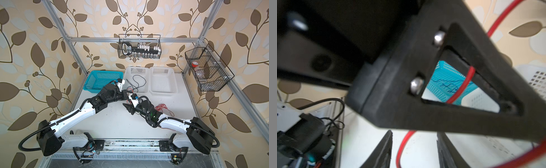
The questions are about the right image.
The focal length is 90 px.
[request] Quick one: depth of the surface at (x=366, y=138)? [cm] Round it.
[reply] 34 cm
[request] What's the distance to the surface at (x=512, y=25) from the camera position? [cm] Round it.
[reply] 38 cm
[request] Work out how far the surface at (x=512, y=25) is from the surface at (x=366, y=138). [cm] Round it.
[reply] 70 cm
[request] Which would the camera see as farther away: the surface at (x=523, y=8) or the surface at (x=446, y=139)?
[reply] the surface at (x=523, y=8)
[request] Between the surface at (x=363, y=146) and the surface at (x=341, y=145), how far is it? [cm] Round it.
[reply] 9 cm
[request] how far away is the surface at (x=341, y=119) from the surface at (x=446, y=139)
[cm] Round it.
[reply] 52 cm
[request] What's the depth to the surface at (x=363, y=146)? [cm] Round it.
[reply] 32 cm
